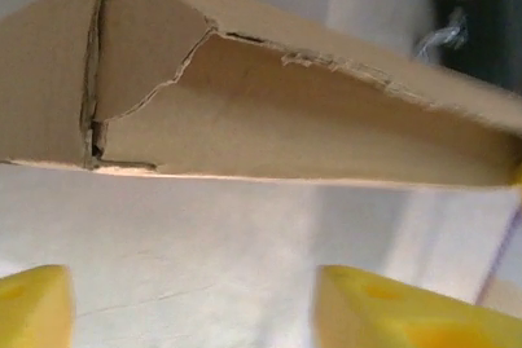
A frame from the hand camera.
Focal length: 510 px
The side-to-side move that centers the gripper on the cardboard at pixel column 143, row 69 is 1.1 cm to the left.
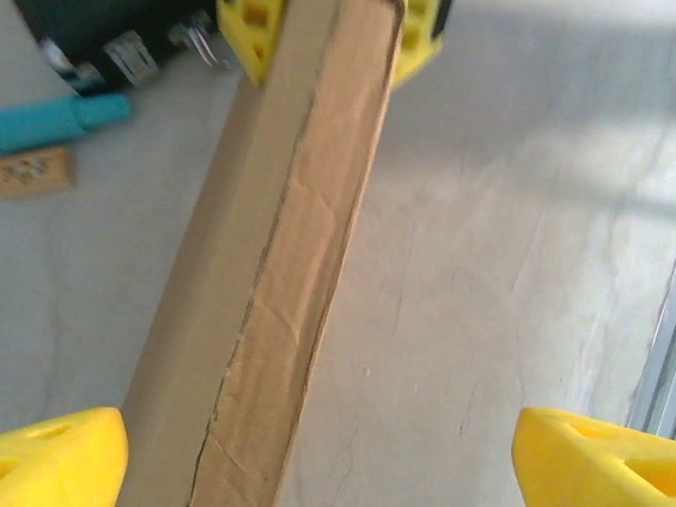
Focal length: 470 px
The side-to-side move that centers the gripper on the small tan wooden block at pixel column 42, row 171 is 21.3 cm to the left.
